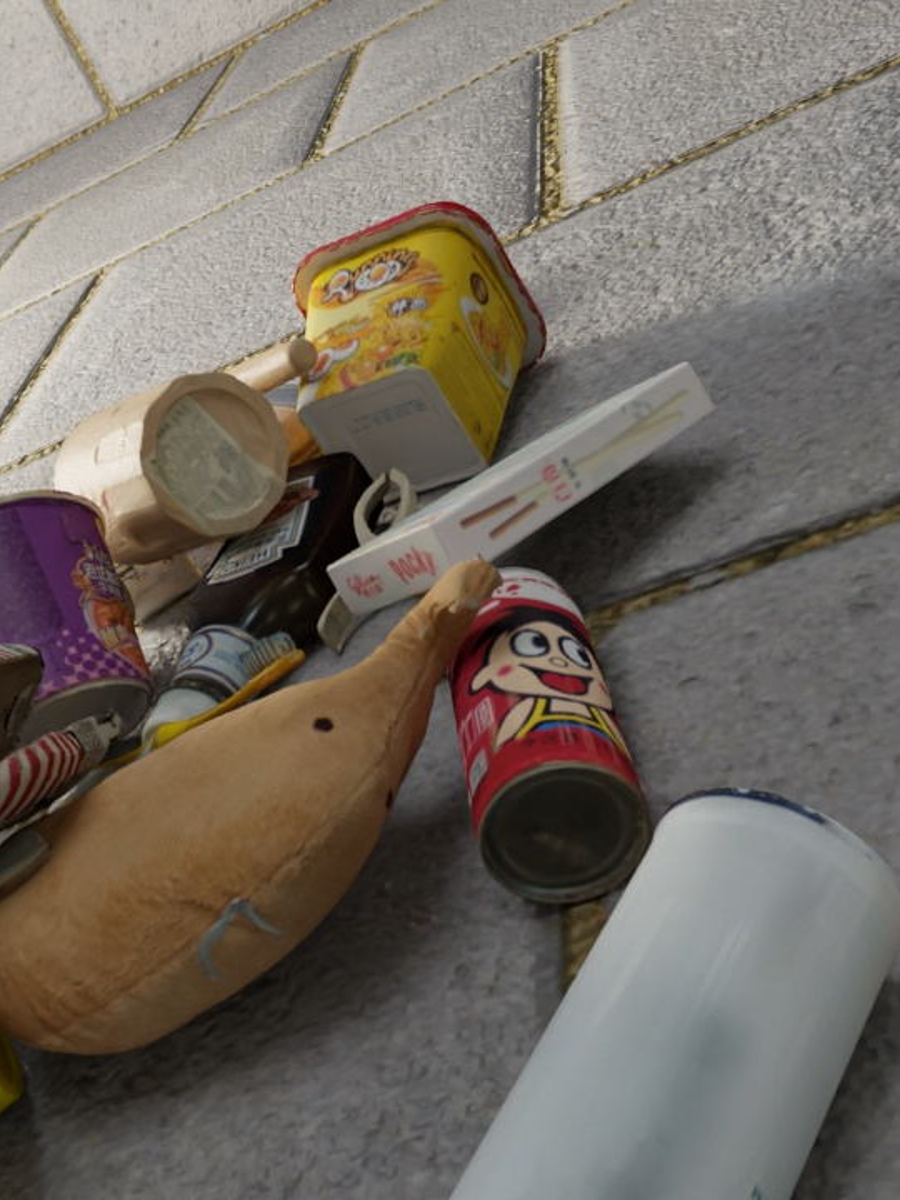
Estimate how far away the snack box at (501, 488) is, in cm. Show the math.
Edges: (333, 602), (710, 398)
True size ≈ 17.9 cm
Size in the image = √((710 − 333)² + (602 − 398)²) = 429 px
Focal length ≈ 1530 px
Distance from the camera = focal length × true size ÷ size in the image = 1530 × 17.9 ÷ 429 = 63.8 cm
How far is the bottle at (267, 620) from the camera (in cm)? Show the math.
Edges: (367, 488), (141, 730)
True size ≈ 15.4 cm
Size in the image = √((367 − 141)² + (730 − 488)²) = 331 px
Distance from the camera = focal length × true size ÷ size in the image = 1530 × 15.4 ÷ 331 = 71.2 cm
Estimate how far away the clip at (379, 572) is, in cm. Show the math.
Edges: (410, 480), (335, 654)
True size ≈ 8.7 cm
Size in the image = √((410 − 335)² + (654 − 480)²) = 189 px
Distance from the camera = focal length × true size ÷ size in the image = 1530 × 8.7 ÷ 189 = 70.4 cm
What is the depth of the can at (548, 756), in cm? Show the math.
Edges: (504, 568), (612, 892)
True size ≈ 11.6 cm
Size in the image = √((612 − 504)² + (892 − 568)²) = 342 px
Distance from the camera = focal length × true size ÷ size in the image = 1530 × 11.6 ÷ 342 = 51.9 cm
